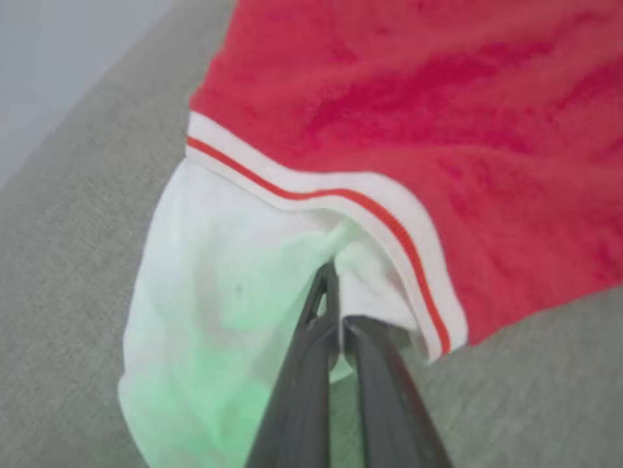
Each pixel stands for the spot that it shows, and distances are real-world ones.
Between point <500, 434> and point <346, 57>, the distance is 15.7 centimeters.
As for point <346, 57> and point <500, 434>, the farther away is point <346, 57>.
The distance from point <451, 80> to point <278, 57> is 7.6 centimeters.
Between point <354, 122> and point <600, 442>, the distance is 14.3 centimeters.
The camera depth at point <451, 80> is 12.4 centimeters.
